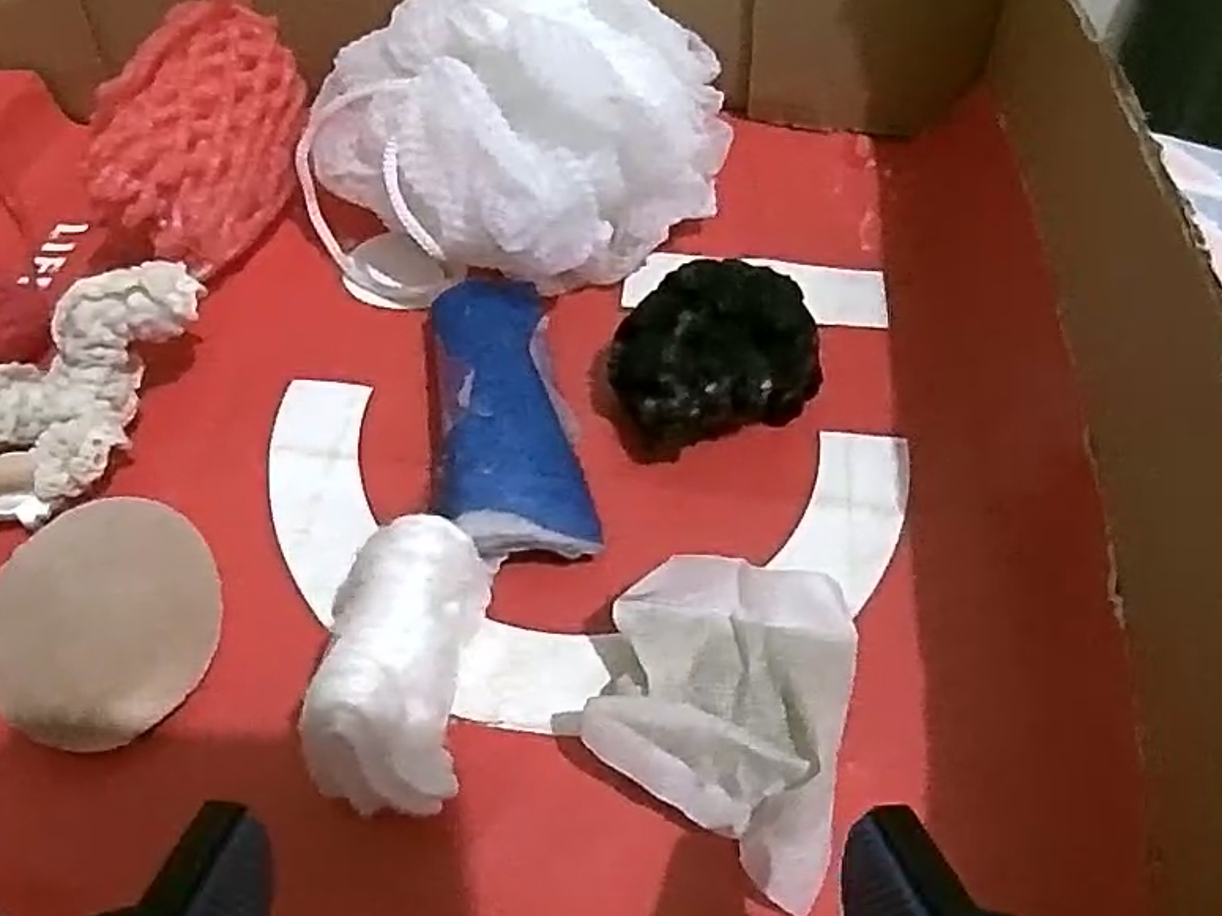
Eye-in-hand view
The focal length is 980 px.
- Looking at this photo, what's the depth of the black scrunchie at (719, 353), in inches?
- From the lens, the black scrunchie at (719, 353) is about 7.1 in away.
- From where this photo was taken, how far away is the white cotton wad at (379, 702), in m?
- The camera sees the white cotton wad at (379, 702) at a depth of 0.144 m.
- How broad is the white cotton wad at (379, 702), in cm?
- To fit around the white cotton wad at (379, 702), the fingers should spread 2.1 cm.
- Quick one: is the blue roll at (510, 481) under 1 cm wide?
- no
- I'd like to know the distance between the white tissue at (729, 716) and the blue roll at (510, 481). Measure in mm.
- The Euclidean distance from the white tissue at (729, 716) to the blue roll at (510, 481) measures 58 mm.
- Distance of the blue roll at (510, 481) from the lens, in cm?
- Measured from the camera, the blue roll at (510, 481) is 17.6 cm away.
